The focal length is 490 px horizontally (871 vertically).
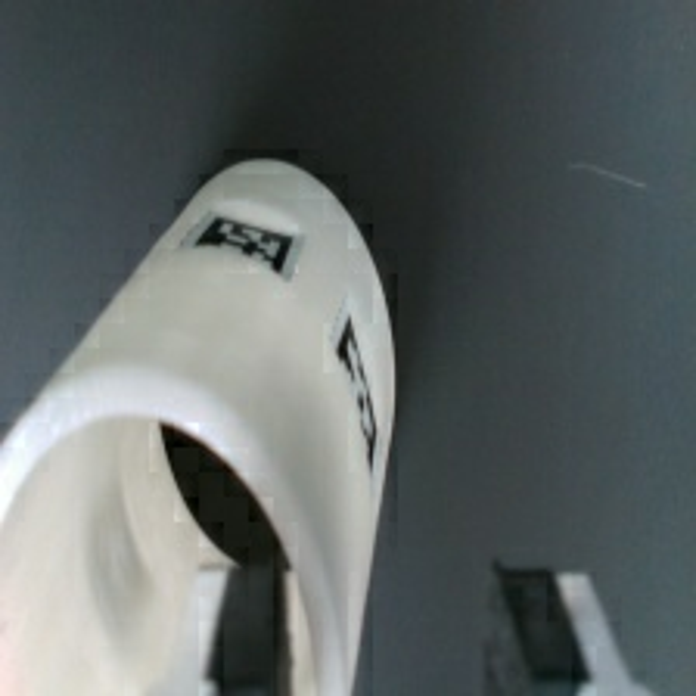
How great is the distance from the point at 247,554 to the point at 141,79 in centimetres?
10.0

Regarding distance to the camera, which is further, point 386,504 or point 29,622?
point 386,504

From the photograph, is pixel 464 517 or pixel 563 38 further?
pixel 464 517

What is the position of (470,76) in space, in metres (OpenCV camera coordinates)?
(0.039, -0.049, 0.161)

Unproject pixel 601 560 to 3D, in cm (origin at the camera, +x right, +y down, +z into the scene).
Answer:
(9.1, 4.5, 18.1)

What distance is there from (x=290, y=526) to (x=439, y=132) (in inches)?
4.21

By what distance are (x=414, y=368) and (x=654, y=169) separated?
0.09 metres

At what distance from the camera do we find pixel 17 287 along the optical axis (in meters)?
0.17

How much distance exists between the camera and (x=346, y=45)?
6.34 inches

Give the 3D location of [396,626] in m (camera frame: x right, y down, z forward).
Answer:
(0.016, 0.060, 0.186)

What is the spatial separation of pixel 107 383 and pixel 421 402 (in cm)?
11.6

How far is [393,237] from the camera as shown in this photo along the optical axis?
168mm

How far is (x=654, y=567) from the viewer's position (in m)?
0.18

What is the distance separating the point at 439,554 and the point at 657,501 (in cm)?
7.9

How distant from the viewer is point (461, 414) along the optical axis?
0.576ft

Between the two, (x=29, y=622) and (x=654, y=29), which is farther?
(x=654, y=29)

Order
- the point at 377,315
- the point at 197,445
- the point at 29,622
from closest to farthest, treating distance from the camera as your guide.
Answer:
1. the point at 29,622
2. the point at 377,315
3. the point at 197,445

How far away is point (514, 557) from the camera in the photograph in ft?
0.60

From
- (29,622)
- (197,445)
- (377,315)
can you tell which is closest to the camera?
(29,622)

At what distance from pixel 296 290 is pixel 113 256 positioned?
0.302 ft

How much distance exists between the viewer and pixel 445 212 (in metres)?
0.17

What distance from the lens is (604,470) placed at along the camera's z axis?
0.580 ft

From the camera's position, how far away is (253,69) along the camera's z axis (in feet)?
0.53
